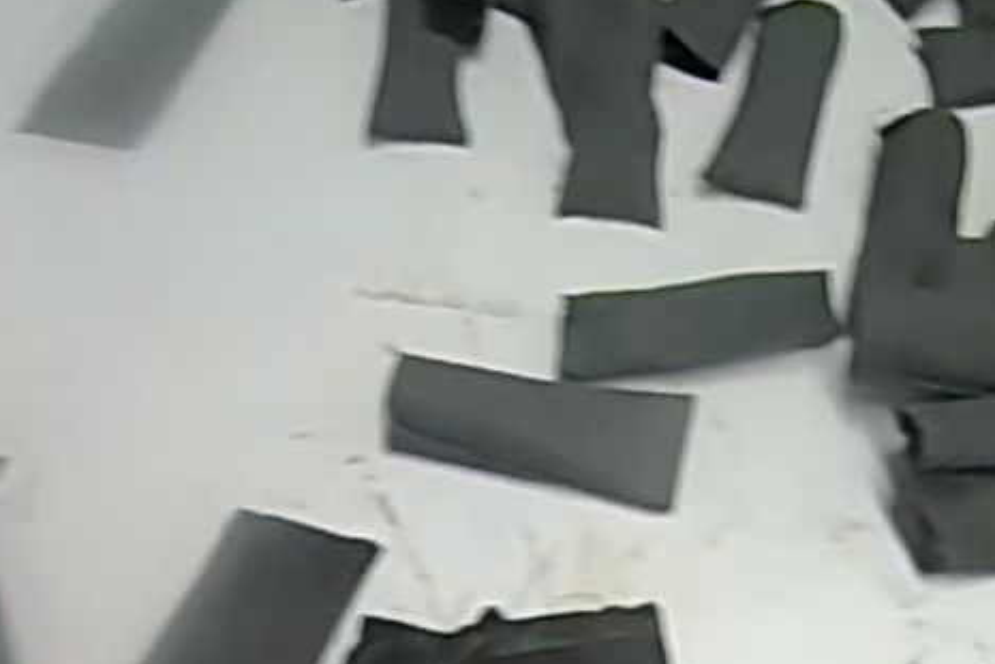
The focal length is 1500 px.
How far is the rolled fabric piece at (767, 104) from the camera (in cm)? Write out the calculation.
Endpoints: (798, 0), (750, 199)
Actual span ≈ 8.5 cm
Span in the image = √((798 − 750)² + (199 − 0)²) = 205 px
Distance = focal length × actual span ÷ span in the image = 1500 × 8.5 ÷ 205 = 62.2 cm
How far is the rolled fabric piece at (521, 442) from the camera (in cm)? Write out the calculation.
Endpoints: (386, 412), (682, 456)
Actual span ≈ 10.4 cm
Span in the image = √((682 − 386)² + (456 − 412)²) = 299 px
Distance = focal length × actual span ÷ span in the image = 1500 × 10.4 ÷ 299 = 52.2 cm
